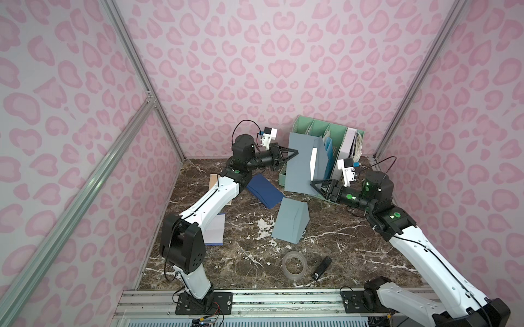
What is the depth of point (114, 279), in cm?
74.3
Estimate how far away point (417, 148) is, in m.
0.96
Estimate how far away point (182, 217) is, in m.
0.48
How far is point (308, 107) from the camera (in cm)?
103.5
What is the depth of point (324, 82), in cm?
93.7
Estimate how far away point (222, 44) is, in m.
0.82
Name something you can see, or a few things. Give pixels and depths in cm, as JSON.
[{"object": "small black stapler", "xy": [321, 269], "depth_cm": 79.6}, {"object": "clear tape roll", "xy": [296, 254], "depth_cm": 82.7}]
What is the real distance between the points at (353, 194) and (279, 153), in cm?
26.3
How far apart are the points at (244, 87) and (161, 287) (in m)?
0.92
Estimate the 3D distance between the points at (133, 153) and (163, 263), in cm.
47.5
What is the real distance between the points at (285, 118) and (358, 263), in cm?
76.0
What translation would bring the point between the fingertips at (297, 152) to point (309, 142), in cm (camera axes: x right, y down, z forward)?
4.5, -3.9, 1.8
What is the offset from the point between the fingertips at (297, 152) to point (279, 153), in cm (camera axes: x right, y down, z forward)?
-6.3, 0.8, -3.3
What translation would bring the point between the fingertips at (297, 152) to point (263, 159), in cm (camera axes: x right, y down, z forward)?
-11.9, 2.7, -4.8
